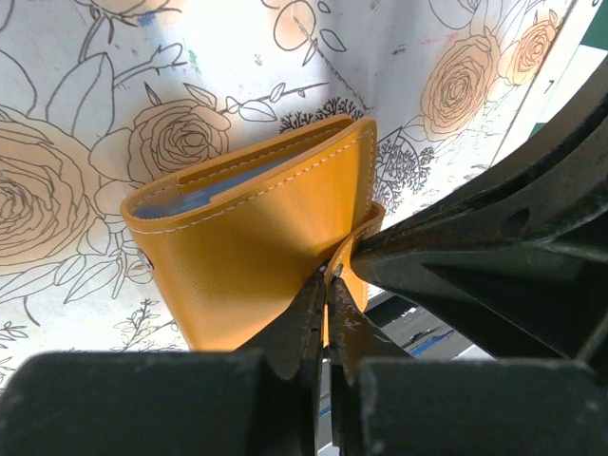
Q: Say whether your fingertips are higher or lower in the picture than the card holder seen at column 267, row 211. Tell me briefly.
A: In the picture, the fingertips appear lower than the card holder seen at column 267, row 211.
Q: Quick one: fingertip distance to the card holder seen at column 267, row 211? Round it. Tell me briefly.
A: Looks like 5 centimeters.
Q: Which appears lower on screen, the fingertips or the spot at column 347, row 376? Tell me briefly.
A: The spot at column 347, row 376 is lower in the picture.
